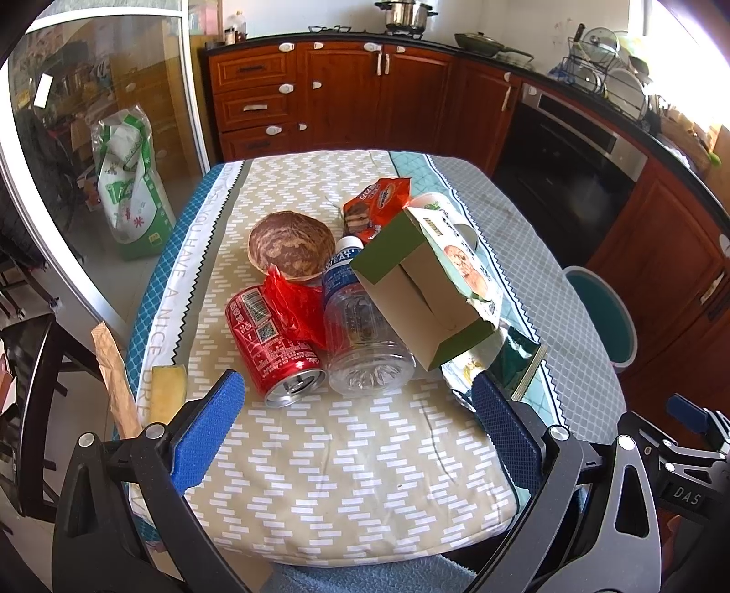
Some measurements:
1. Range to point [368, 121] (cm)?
125.5
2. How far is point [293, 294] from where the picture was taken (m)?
0.219
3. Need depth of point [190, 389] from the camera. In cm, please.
21.7
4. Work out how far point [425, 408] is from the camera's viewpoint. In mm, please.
224
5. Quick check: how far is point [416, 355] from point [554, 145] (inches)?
37.7
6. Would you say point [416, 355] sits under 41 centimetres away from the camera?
yes
